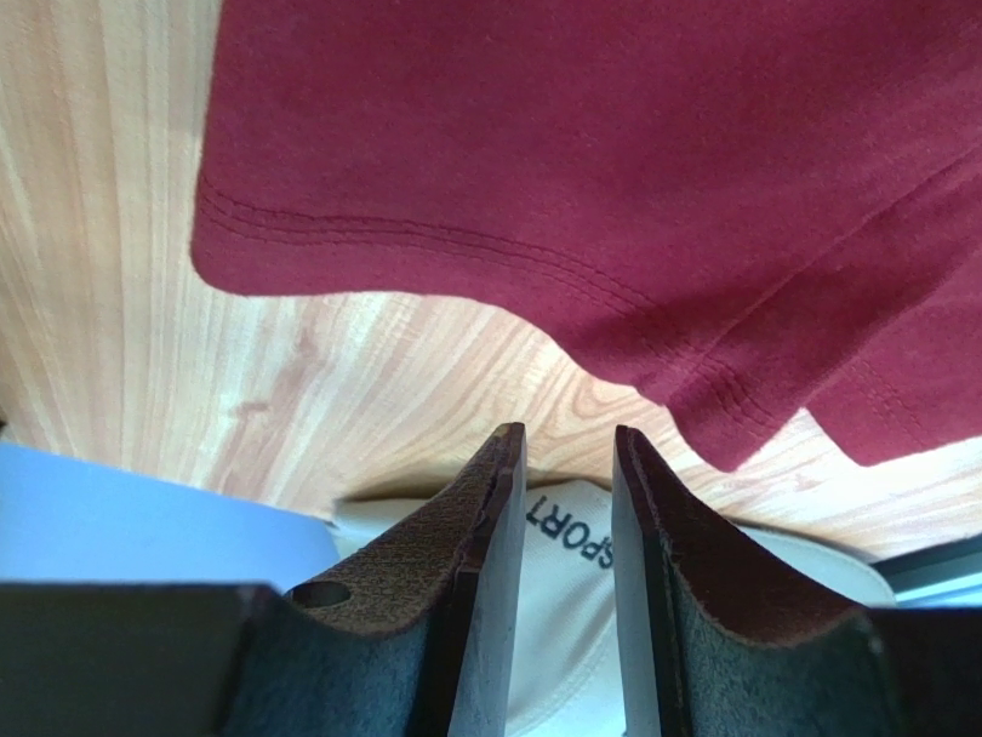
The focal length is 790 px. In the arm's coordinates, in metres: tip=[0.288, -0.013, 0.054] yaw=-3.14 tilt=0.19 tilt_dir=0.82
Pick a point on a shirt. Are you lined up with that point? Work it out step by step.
Shirt: at (808, 137)
Spot straight below the gripper: (589, 319)
Offset right in the picture ≈ 0.031 m
Offset up in the picture ≈ 0.054 m
Picture right, in the arm's axes = (cos(yaw), sin(yaw)) = (cos(-3.14), sin(-3.14)) = (-1.000, -0.002)
Picture up, in the arm's axes = (-sin(yaw), cos(yaw)) = (0.002, -1.000)
Move = offset right · picture right + offset up · picture up = 0.031 · (-1.000, -0.002) + 0.054 · (0.002, -1.000) = (-0.031, -0.054) m
Target = tip + move = (0.288, -0.013) + (-0.031, -0.054) = (0.257, -0.067) m
Length of the move = √((-0.031)² + (-0.054)²) = 0.062 m
Lined up (within 0.02 m)? 0.062 ≥ 0.02, so no
